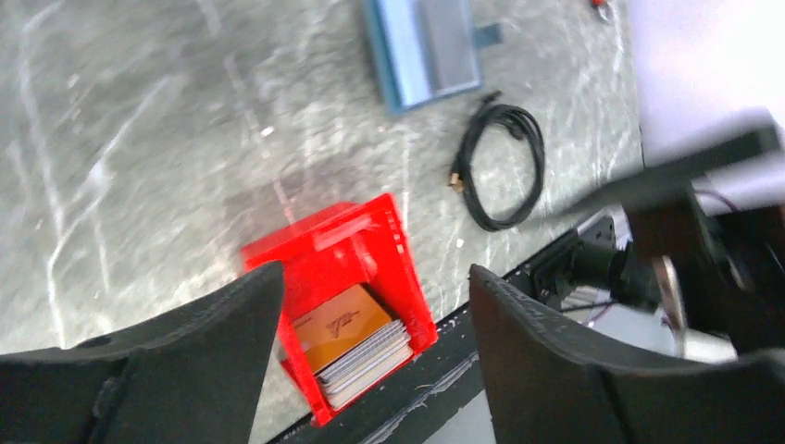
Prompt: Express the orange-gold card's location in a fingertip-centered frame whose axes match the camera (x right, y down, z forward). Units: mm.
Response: (-40, 71, 205)

